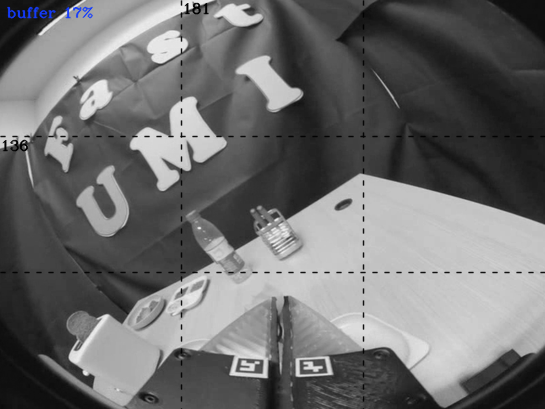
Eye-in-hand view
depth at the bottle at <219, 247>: 19.4 inches
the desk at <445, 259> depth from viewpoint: 8.6 inches
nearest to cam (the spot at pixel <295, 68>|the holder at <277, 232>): the holder at <277, 232>
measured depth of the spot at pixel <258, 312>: 4.7 inches
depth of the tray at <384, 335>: 6.9 inches
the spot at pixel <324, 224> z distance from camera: 21.8 inches
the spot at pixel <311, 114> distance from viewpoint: 31.4 inches
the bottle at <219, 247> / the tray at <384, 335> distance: 16.0 inches
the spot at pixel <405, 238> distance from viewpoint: 12.5 inches
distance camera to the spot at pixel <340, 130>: 31.7 inches
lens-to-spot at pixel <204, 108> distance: 30.6 inches
